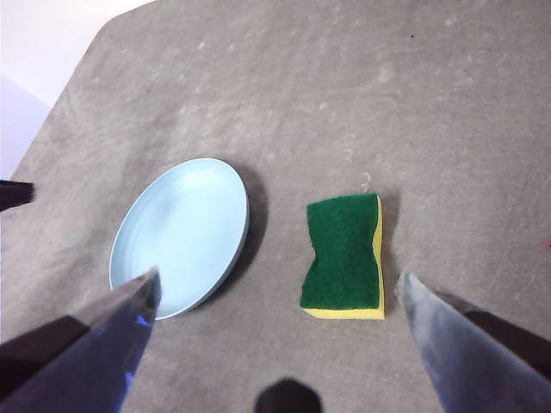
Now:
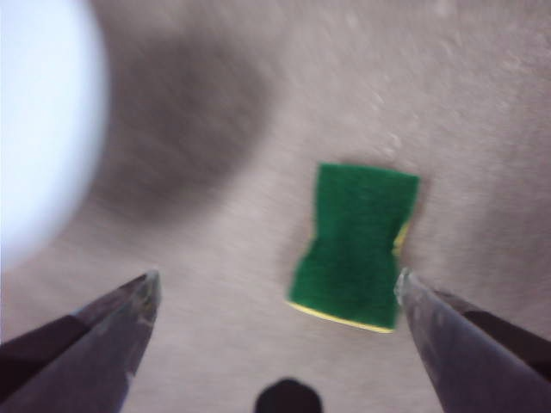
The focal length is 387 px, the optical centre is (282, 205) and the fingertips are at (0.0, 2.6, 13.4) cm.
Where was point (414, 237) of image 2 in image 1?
[395, 241]
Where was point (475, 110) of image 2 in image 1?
[422, 137]
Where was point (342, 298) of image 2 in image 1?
[335, 293]
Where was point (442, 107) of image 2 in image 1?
[396, 143]
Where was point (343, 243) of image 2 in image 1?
[330, 255]
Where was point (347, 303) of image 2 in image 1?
[339, 296]
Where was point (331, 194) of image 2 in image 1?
[317, 222]
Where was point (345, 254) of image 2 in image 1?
[333, 262]
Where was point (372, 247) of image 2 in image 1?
[351, 251]
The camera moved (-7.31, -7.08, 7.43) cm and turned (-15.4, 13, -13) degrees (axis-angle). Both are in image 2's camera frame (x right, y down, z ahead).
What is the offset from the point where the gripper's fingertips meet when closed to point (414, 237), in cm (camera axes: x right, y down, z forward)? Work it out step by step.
Match in image 1: (395, 241)
Lens distortion: small
With the camera's turn undone = (395, 241) rotated by (15.4, -13, 13) degrees = (306, 151)
Shift in x = 306 - 414 = -108 px
Pixels from centre = 306 - 282 = 24 px
Depth = (focal length * move right - pixels from centre * move ahead) / shift = (387 * (-7.31) - 24 * 7.43) / (-108) = (-2828.97 - 178.32) / (-108) = -3007.29 / (-108) = 27.8 cm
Right of the camera = (x - centre x) * depth / focal length = (414 - 282) * 27.8 / 387 = 9.5 cm
Down from the camera = (y - centre y) * depth / focal length = (237 - 205) * 27.8 / 387 = 2.3 cm
Offset = (right, down, depth) - fingertips = (9.5, 2.3, 27.8) - (0.0, 2.6, 13.4) = (9.5, -0.3, 14.4) cm
If I closed now, would that point be between the fingertips? no
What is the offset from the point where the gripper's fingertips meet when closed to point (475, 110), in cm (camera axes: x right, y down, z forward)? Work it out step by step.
Match in image 1: (422, 137)
Lens distortion: small
With the camera's turn undone = (422, 137) rotated by (15.4, -13, 13) degrees = (359, 55)
Shift in x = 359 - 475 = -116 px
Pixels from centre = 359 - 282 = 77 px
Depth = (focal length * move right - pixels from centre * move ahead) / shift = (387 * (-7.31) - 77 * 7.43) / (-116) = (-2828.97 - 572.11) / (-116) = -3401.08 / (-116) = 29.3 cm
Right of the camera = (x - centre x) * depth / focal length = (475 - 282) * 29.3 / 387 = 14.6 cm
Down from the camera = (y - centre y) * depth / focal length = (110 - 205) * 29.3 / 387 = -7.2 cm
Offset = (right, down, depth) - fingertips = (14.6, -7.2, 29.3) - (0.0, 2.6, 13.4) = (14.6, -9.8, 15.9) cm
If I closed now, would that point be between the fingertips? no
